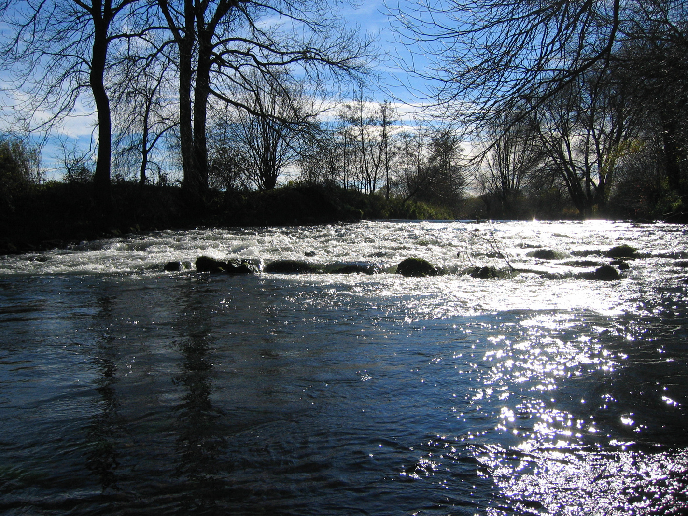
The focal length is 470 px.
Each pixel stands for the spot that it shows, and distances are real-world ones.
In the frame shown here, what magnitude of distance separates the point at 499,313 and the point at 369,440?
10.2 feet

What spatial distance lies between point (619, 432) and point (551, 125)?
12.4 ft

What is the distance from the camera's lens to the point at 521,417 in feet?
8.28

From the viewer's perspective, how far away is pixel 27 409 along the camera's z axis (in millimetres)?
2582

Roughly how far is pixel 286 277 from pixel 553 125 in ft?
14.8

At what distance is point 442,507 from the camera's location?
181 cm

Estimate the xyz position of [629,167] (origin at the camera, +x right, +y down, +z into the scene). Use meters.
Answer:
(12.32, -3.89, 20.27)

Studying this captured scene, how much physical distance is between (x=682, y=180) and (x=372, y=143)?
87.1ft

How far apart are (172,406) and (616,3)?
4.68 metres

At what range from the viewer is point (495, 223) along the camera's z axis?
2330 centimetres

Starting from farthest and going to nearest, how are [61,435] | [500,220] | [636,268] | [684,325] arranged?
[500,220] > [636,268] > [684,325] > [61,435]

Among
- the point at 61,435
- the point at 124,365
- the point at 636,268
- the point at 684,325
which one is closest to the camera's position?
the point at 61,435

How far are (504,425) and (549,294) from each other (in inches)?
158

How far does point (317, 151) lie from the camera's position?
23.9 ft

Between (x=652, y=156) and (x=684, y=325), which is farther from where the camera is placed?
(x=652, y=156)

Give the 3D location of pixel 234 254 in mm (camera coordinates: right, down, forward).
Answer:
(-2351, -83, 10087)

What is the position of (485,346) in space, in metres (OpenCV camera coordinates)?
(1.14, 0.71, 3.76)

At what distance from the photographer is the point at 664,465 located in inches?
81.3

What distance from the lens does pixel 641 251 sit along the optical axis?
386 inches

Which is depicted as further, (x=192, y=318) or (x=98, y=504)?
(x=192, y=318)

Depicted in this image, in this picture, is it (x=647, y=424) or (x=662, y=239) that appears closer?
(x=647, y=424)

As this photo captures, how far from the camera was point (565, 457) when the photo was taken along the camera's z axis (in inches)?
84.0

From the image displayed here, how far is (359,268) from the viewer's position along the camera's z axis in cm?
835
